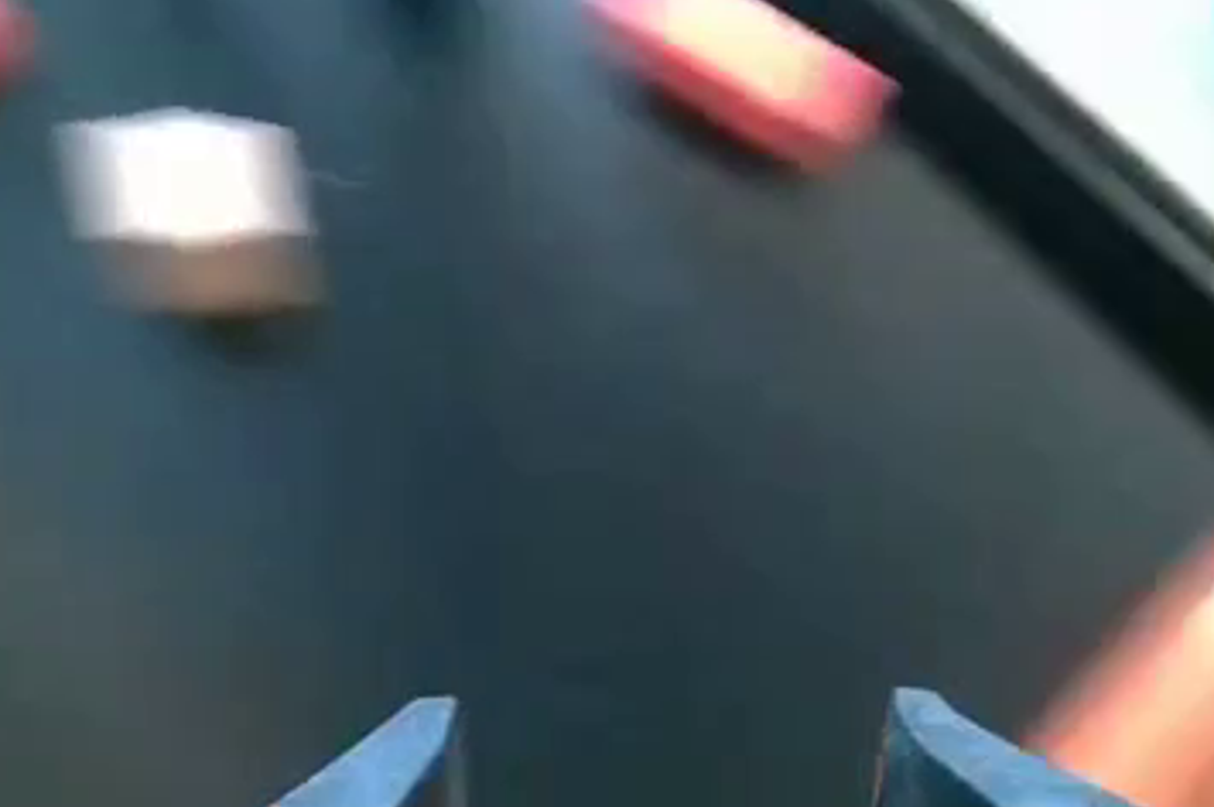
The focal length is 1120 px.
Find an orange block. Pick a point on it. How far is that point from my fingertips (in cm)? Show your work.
Where the fingertips would meet: at (684, 746), depth ≈ 10.9 cm
Orange block: at (716, 49), depth ≈ 29.2 cm
Forward = object depth − fingertip depth = 29.2 − 10.9 = 18.3 cm
Right of the fingertips ≈ 2.6 cm
Down from the fingertips ≈ -15.2 cm
Total distance = √(forward² + right² + down²) = √(18.3² + 2.6² + (-15.2)²) = 23.9 cm
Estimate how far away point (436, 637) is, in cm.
25.2
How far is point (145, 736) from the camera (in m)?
0.24
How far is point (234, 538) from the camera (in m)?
0.26
